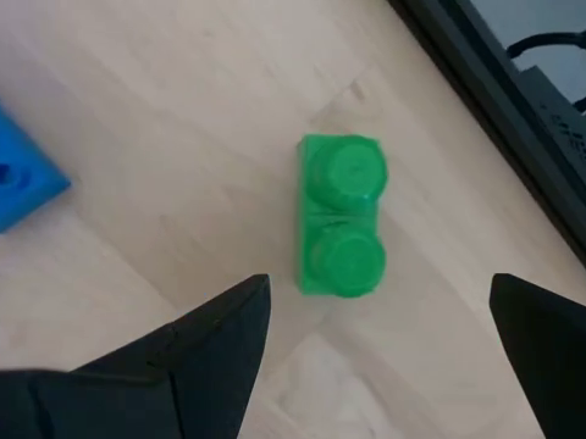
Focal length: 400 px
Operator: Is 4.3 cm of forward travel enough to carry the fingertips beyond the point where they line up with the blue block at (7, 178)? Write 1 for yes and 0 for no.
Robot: 1
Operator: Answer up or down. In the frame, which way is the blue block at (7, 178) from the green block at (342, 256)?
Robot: Up
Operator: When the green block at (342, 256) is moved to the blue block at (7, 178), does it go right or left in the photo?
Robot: Left
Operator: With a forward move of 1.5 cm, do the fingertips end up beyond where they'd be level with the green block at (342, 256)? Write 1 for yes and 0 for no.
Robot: 0
